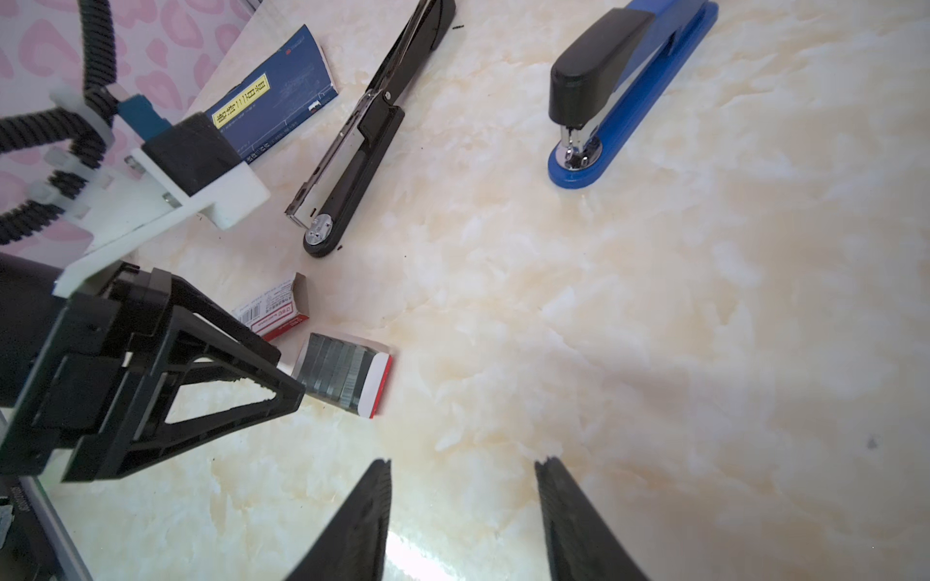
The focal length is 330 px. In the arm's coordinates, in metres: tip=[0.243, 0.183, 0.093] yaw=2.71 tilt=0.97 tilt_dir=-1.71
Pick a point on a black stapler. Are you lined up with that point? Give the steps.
Black stapler: at (362, 136)
Spot straight below the gripper: (523, 466)
Gap right in the image: about -0.117 m
Gap up in the image: about 0.244 m
Image right, in the arm's axes = (cos(yaw), sin(yaw)) = (cos(2.71), sin(2.71)) = (-0.908, 0.418)
Image up, in the arm's axes = (-sin(yaw), cos(yaw)) = (-0.418, -0.908)
Move = gap right * image right + gap up * image up = -0.117 * (-0.908, 0.418) + 0.244 * (-0.418, -0.908) = (0.004, -0.270) m
Target = tip + move = (0.243, 0.183) + (0.004, -0.270) = (0.247, -0.087) m
Distance to move = sqrt(0.004^2 + (-0.270)^2) = 0.270 m
Lined up (within 0.02 m)? 0.270 >= 0.02, so no
